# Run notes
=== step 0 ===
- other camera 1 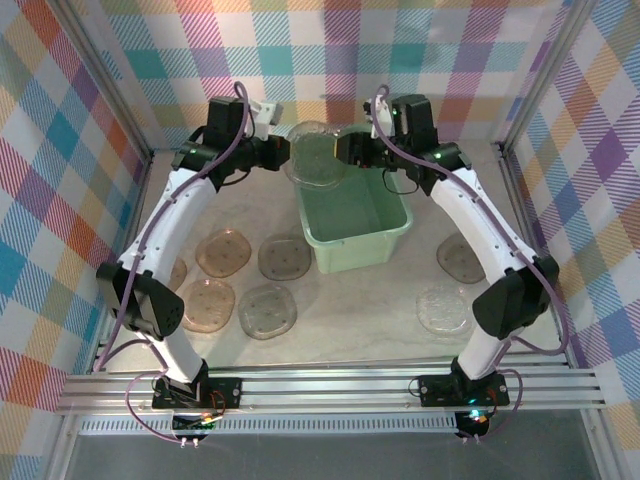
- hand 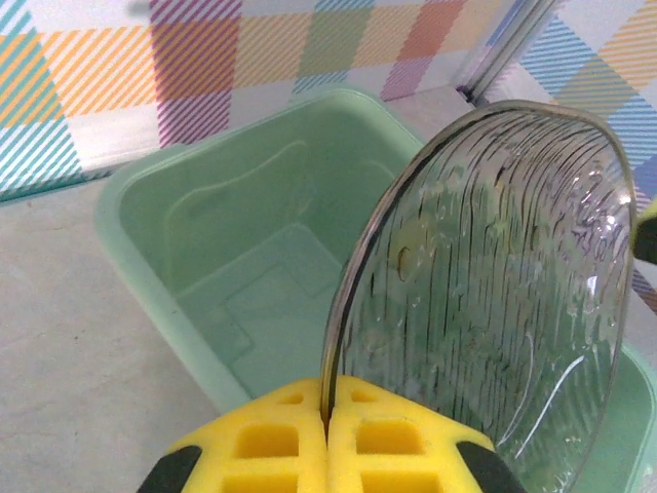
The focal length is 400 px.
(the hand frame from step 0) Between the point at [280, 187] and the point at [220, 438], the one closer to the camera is the point at [220, 438].
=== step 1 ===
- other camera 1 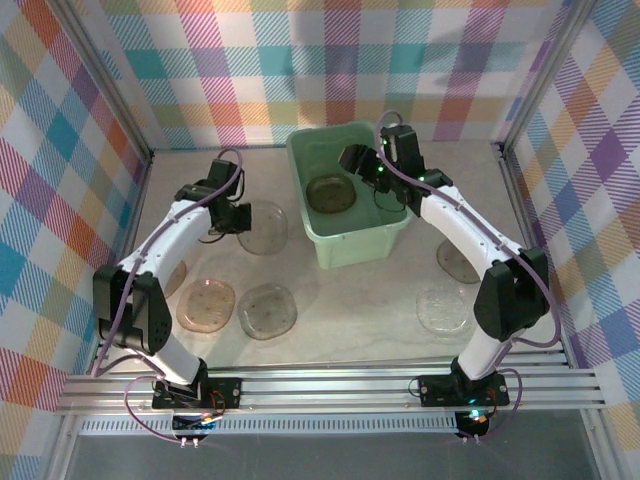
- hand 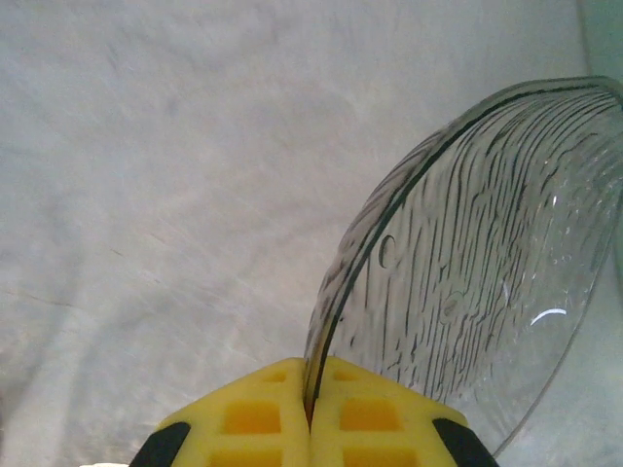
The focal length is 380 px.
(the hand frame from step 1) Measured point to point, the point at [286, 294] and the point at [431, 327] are 10.8 cm apart.
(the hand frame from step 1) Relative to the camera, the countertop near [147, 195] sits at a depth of 21.4 cm.
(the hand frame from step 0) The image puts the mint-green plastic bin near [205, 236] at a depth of 36.2 cm.
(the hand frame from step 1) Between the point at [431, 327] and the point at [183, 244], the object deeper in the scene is the point at [183, 244].
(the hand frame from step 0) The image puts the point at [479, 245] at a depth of 12.7 cm.
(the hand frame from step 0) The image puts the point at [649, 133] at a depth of 59.6 cm.
